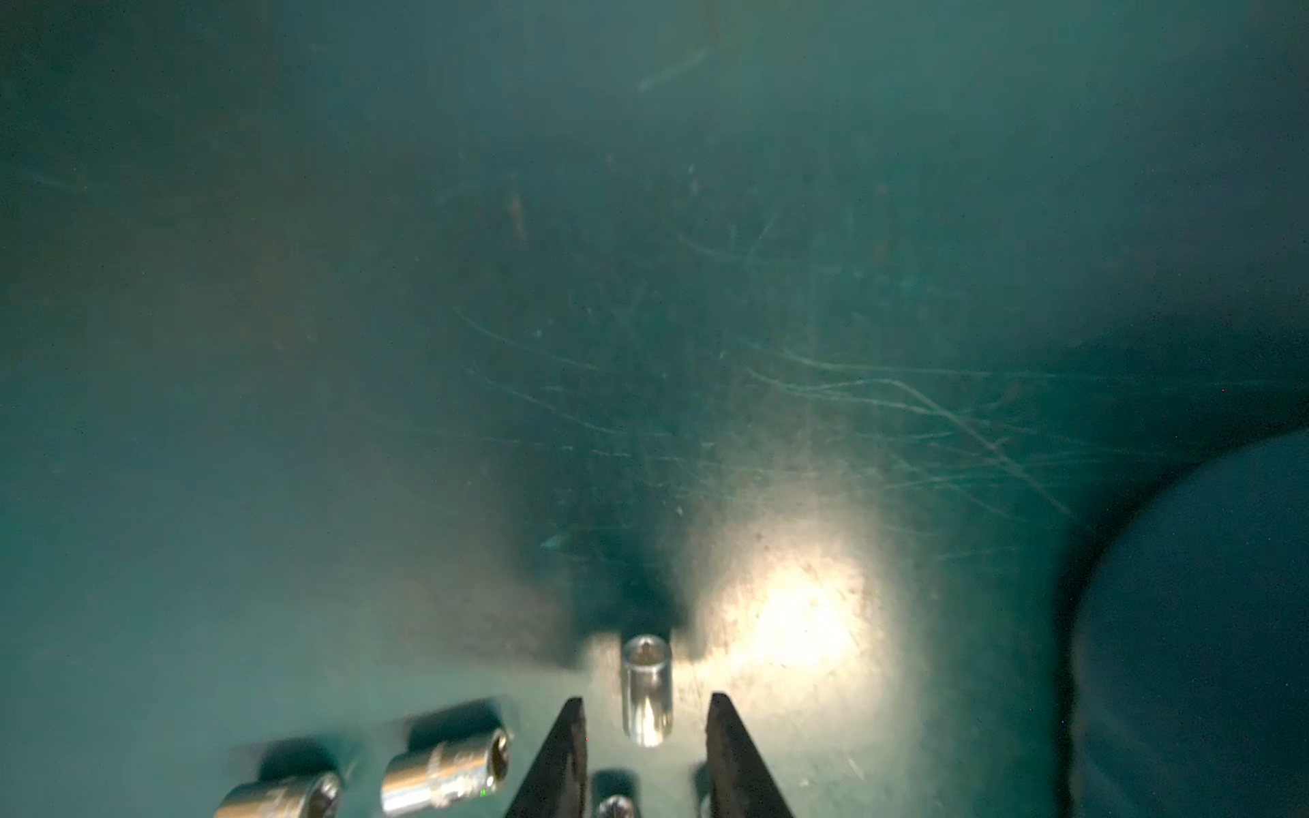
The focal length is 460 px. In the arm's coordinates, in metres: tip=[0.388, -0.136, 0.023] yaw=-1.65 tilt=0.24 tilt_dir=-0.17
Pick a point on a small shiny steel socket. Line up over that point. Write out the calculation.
Small shiny steel socket: at (646, 690)
Where the gripper would land: (649, 667)
Offset right in the picture ≈ -0.001 m
Offset up in the picture ≈ -0.005 m
Picture right, in the arm's axes = (cos(yaw), sin(yaw)) = (cos(-1.65), sin(-1.65)) = (-0.079, -0.997)
Picture up, in the arm's axes = (-sin(yaw), cos(yaw)) = (0.997, -0.079)
Move = offset right * picture right + offset up * picture up = -0.001 * (-0.079, -0.997) + (-0.005) * (0.997, -0.079) = (-0.005, 0.001) m
Goal = tip + move = (0.388, -0.136) + (-0.005, 0.001) = (0.383, -0.135) m
Length of the move = sqrt((-0.005)^2 + 0.001^2) = 0.005 m
Lined up to begin with (within 0.02 m)? 0.005 < 0.02, so yes
